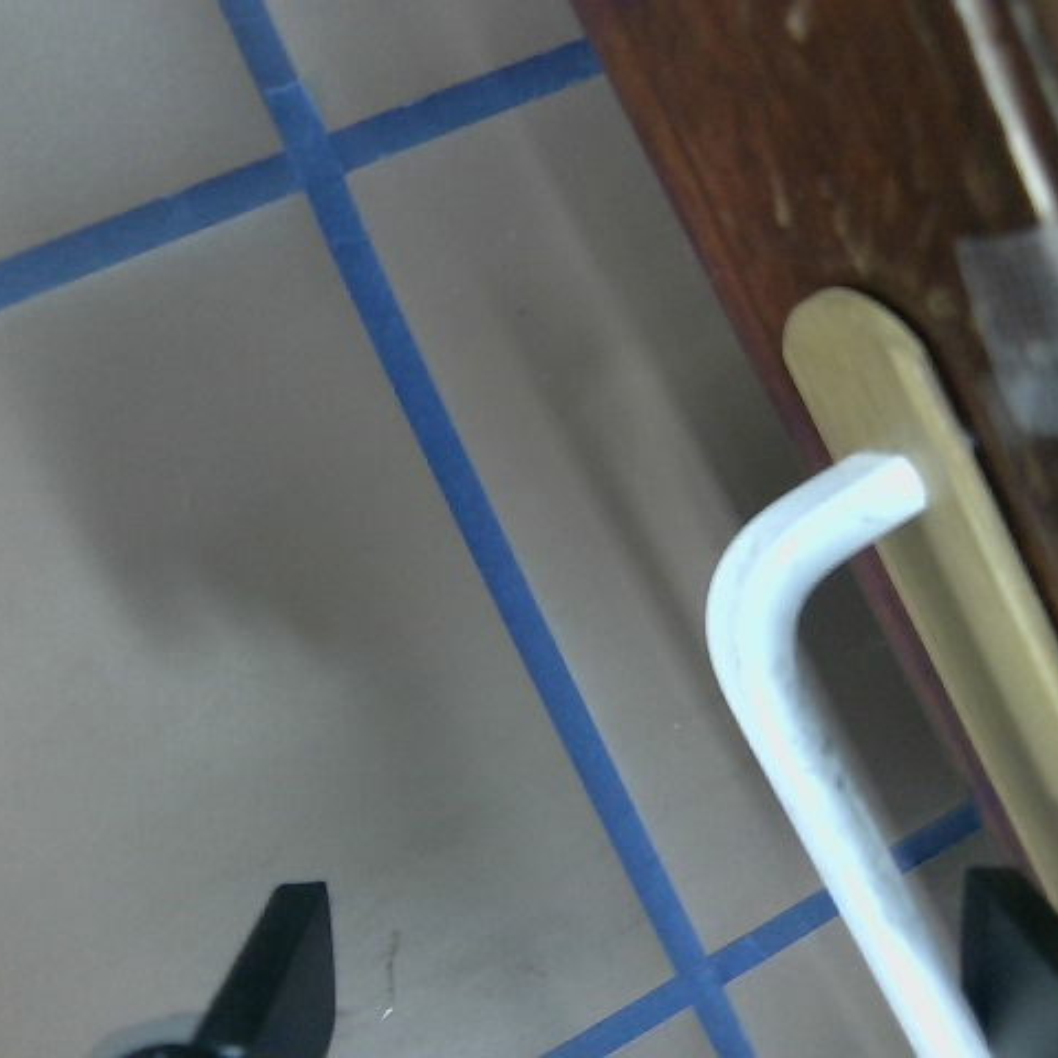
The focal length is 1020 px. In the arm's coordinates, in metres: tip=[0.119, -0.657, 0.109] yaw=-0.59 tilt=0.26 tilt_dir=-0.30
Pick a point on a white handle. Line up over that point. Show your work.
White handle: at (803, 706)
Where the gripper would land: (502, 738)
Error right in the picture: about 0.012 m
Error up in the picture: about 0.037 m
Picture right, in the arm's axes = (cos(yaw), sin(yaw)) = (cos(-0.59), sin(-0.59)) = (0.831, -0.556)
Picture up, in the arm's axes = (-sin(yaw), cos(yaw)) = (0.556, 0.831)
Move = error right * picture right + error up * picture up = 0.012 * (0.831, -0.556) + 0.037 * (0.556, 0.831) = (0.031, 0.024) m
Target = tip + move = (0.119, -0.657) + (0.031, 0.024) = (0.150, -0.633) m
Distance to move = sqrt(0.031^2 + 0.024^2) = 0.039 m
Lined up already (within 0.02 m)? 0.039 >= 0.02, so no
